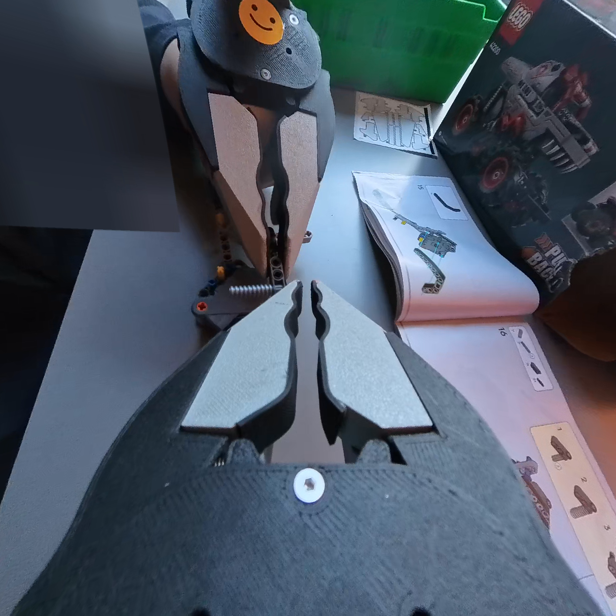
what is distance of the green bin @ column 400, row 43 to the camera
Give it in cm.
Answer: 32.2 cm
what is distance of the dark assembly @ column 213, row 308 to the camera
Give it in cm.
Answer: 16.2 cm
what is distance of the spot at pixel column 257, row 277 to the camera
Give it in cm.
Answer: 17.6 cm
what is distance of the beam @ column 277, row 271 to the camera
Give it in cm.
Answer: 16.0 cm
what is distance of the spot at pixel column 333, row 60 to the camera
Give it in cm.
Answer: 33.7 cm
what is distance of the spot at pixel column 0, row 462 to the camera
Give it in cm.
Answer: 19.4 cm
